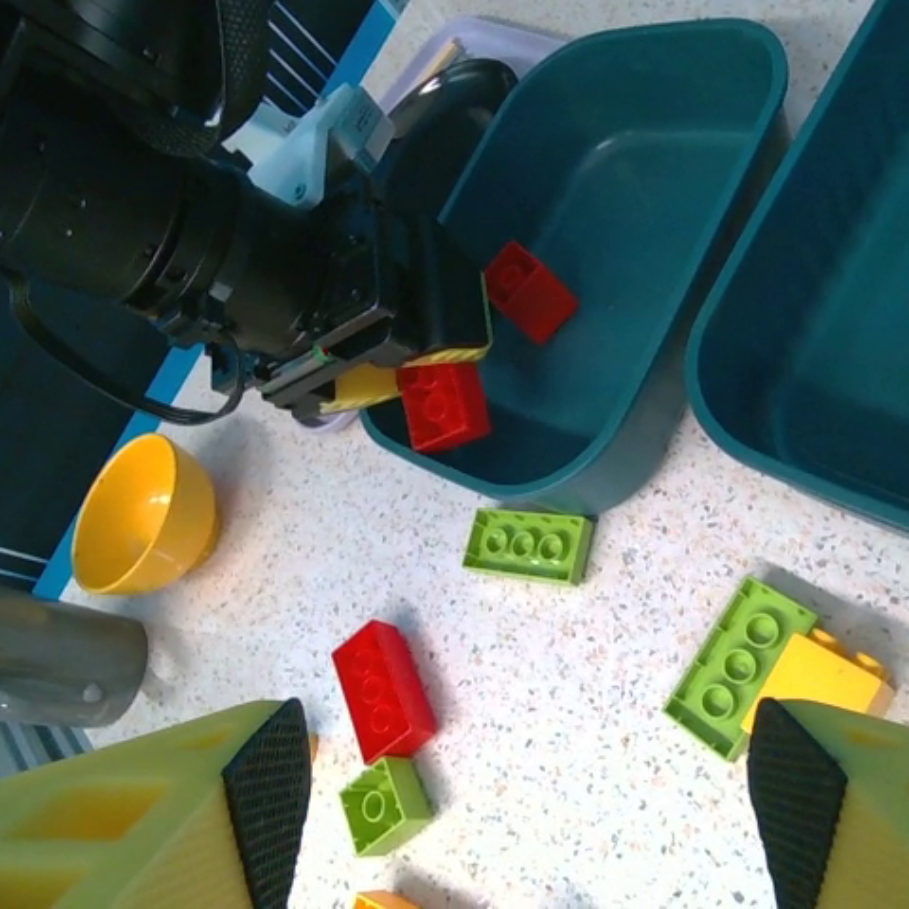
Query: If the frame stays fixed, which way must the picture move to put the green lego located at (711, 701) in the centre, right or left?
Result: left
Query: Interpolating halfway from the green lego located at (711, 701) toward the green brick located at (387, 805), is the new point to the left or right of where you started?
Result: left
